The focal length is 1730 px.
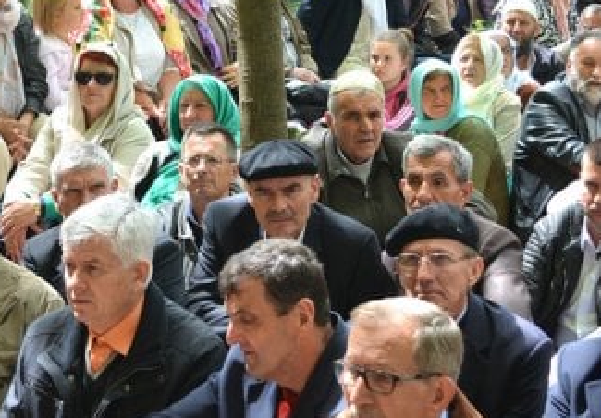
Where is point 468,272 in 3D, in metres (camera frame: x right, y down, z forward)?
(0.57, 0.22, 5.95)

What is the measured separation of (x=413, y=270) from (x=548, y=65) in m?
6.12

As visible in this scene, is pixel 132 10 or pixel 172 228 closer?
pixel 172 228

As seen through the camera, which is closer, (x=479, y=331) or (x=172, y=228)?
(x=479, y=331)

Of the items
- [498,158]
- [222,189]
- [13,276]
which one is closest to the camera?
[13,276]

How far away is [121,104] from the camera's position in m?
8.91

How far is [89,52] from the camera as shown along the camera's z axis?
879cm

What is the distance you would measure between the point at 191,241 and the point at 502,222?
2.22 m

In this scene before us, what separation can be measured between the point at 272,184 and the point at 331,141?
4.35ft

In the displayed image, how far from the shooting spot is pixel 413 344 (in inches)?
171

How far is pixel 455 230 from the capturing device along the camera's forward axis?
19.6 ft

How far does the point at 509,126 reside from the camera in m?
9.80

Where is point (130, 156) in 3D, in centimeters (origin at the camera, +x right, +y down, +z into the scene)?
(-87, -27, 883)

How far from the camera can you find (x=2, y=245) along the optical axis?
28.0 feet

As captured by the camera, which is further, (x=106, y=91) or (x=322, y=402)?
(x=106, y=91)

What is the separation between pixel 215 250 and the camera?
7.11m

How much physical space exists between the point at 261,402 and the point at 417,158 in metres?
2.28

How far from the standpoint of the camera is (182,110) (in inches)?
333

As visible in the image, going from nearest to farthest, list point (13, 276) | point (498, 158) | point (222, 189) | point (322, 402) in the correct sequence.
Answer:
point (322, 402)
point (13, 276)
point (222, 189)
point (498, 158)

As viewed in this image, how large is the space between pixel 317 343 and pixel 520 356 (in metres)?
0.81

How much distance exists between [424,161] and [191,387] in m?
2.05

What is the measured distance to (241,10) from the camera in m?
8.09

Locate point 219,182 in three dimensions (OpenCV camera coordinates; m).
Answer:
(-0.35, -0.12, 7.51)
